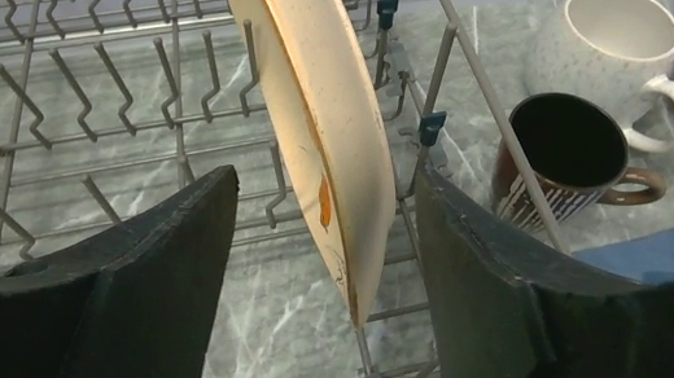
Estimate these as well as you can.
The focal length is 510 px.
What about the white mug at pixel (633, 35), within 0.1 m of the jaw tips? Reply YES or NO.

NO

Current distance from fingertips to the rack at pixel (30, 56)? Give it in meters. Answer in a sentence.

From the end effector fingertips to the rack at pixel (30, 56) it is 0.36 m.

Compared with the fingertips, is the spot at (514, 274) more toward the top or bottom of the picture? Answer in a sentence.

The spot at (514, 274) is nearer the bottom of the picture than the fingertips.

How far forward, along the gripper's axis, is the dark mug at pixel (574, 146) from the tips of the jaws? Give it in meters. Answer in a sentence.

Counting only the direction the gripper points, the dark mug at pixel (574, 146) is ahead of the jaw tips by 0.11 m.

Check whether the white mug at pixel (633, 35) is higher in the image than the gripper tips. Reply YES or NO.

YES.

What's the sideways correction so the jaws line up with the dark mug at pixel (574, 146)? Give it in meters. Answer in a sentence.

Relative to the jaws, the side-to-side position of the dark mug at pixel (574, 146) is 0.15 m to the right.

